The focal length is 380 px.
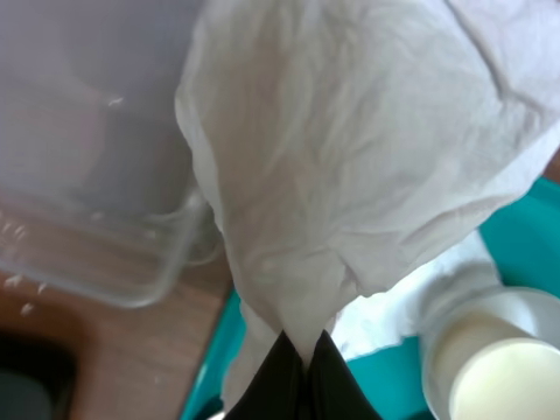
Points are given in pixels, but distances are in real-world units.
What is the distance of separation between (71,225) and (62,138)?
0.215 ft

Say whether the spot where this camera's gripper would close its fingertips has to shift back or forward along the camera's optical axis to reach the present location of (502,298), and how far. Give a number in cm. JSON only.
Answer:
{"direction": "forward", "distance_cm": 14.9}

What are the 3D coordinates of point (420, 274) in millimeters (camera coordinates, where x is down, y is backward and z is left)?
(50, -288, -110)

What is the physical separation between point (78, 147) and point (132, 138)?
40mm

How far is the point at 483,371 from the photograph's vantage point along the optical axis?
0.684 feet

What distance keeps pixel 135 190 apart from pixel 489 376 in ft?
0.872

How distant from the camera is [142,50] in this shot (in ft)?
0.897

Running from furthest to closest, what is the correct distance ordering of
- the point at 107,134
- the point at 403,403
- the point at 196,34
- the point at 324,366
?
the point at 403,403 → the point at 107,134 → the point at 196,34 → the point at 324,366

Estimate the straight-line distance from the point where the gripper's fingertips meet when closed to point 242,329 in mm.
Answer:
222

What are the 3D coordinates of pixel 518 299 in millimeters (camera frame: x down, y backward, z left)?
(60, -243, -161)

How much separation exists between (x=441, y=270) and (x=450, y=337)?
0.060 meters

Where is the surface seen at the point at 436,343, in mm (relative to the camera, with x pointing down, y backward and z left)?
(91, -249, -107)

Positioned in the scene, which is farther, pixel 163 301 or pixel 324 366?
pixel 163 301

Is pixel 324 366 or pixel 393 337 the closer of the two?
pixel 324 366

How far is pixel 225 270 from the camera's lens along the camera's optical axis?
29.9 cm

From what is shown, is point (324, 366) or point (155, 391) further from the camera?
point (155, 391)

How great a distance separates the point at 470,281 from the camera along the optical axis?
280 mm

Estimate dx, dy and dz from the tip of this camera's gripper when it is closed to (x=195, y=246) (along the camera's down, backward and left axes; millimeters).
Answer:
(-6, -201, 70)

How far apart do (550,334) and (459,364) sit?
0.292 feet

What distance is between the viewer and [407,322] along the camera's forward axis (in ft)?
0.965

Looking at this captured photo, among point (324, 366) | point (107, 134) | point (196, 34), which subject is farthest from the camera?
point (107, 134)

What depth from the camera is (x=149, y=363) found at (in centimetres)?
31.6

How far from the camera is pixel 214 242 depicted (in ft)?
0.967

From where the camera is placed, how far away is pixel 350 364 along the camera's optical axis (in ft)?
1.006

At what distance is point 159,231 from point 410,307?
20.3 centimetres

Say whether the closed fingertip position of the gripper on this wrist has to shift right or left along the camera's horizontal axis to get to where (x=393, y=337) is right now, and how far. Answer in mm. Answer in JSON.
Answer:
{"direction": "right", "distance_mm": 85}

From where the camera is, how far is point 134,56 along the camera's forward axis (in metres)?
0.274
